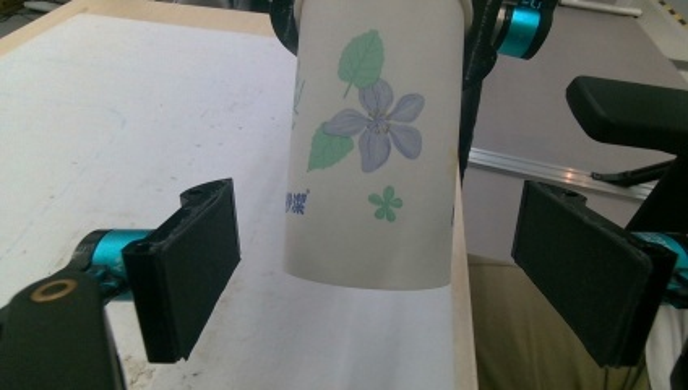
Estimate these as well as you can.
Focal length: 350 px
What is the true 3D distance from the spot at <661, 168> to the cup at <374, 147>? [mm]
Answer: 1468
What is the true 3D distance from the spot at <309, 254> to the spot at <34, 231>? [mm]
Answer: 262
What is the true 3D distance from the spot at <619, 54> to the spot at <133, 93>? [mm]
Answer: 2341
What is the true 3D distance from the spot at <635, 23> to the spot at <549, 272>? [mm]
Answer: 2921
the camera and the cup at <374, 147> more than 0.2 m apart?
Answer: no
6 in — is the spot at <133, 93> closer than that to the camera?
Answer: no
